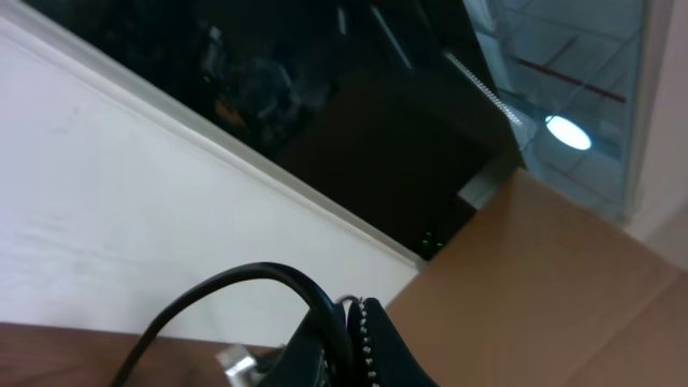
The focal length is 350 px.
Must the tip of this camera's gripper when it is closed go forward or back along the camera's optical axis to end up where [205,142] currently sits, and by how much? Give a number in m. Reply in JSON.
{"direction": "forward", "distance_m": 0.378}

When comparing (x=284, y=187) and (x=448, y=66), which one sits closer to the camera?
(x=284, y=187)

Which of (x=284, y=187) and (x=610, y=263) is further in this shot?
(x=610, y=263)

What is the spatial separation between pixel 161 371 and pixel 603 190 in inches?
86.81

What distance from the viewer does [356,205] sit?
80.5cm

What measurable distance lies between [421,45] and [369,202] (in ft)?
1.17

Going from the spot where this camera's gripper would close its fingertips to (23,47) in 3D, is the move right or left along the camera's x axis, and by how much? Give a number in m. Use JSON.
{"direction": "left", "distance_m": 0.306}

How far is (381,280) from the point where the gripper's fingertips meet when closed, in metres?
0.88

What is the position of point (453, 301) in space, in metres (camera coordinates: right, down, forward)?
(0.285, 0.288, 0.932)

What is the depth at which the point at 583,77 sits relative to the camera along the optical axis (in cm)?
124.6

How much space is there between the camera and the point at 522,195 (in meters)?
0.90

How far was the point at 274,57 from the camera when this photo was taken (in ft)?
1.73

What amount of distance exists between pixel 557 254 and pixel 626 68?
751 millimetres

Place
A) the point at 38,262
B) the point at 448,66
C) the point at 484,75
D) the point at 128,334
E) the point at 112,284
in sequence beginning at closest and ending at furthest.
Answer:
the point at 38,262
the point at 112,284
the point at 128,334
the point at 448,66
the point at 484,75

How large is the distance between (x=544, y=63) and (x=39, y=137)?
1348 millimetres

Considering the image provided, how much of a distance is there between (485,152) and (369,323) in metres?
0.98

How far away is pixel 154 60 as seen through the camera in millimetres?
444

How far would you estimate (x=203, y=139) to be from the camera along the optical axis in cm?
47.1

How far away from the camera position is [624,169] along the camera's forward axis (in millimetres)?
1642

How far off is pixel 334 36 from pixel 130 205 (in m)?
0.39

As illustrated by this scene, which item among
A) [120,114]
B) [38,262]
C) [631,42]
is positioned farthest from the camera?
[631,42]

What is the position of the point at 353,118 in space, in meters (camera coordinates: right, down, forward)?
(0.012, -0.143, 0.665)

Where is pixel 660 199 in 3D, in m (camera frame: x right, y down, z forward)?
(1.927, 0.034, 2.120)

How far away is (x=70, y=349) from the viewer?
0.50m

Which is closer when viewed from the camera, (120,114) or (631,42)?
(120,114)

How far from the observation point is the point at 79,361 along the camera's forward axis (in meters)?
0.50

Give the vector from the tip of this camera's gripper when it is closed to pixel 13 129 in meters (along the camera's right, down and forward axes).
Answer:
(-0.344, -0.100, 0.263)
